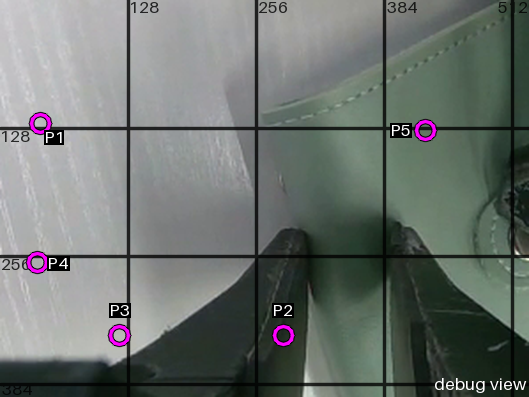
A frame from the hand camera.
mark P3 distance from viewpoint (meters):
0.145
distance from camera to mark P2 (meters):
0.090
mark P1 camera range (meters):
0.132
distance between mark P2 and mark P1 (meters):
0.069
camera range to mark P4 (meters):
0.137
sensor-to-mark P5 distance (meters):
0.146
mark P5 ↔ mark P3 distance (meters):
0.076
